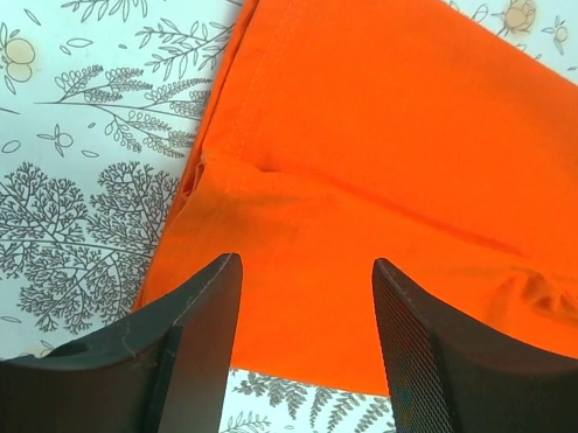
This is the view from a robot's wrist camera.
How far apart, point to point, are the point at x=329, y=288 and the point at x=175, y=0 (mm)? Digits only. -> 149
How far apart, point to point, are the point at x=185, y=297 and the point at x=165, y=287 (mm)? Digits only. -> 109
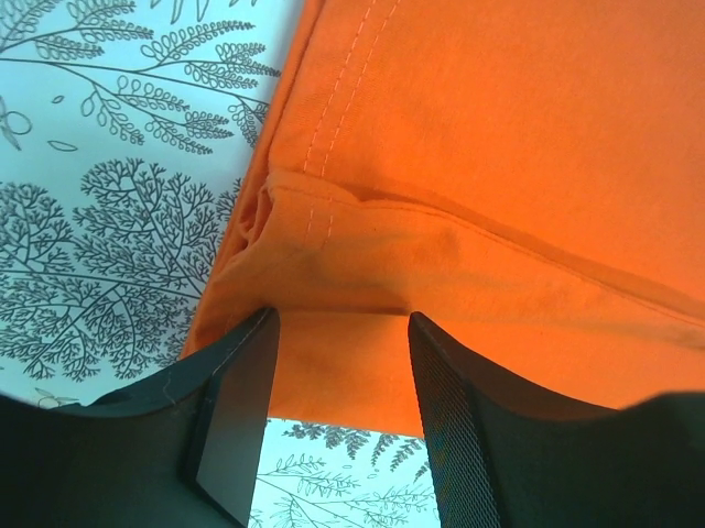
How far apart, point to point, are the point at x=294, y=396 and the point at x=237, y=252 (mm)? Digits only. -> 68
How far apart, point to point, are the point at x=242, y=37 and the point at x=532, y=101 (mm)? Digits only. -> 91
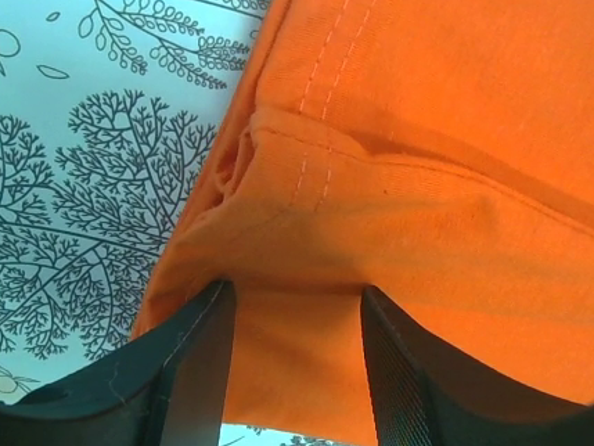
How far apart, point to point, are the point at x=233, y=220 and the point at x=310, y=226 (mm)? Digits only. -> 20
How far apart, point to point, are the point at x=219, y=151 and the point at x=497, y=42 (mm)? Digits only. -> 72
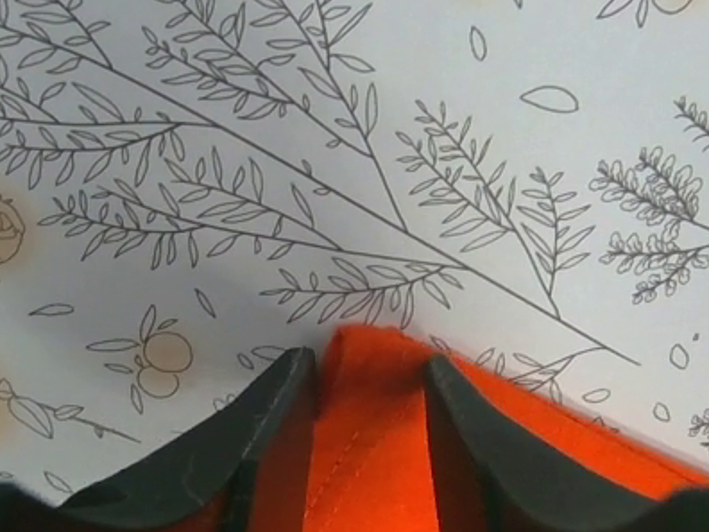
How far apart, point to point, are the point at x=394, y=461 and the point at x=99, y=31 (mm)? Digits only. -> 108
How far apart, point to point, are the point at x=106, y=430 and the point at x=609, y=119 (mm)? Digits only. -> 124
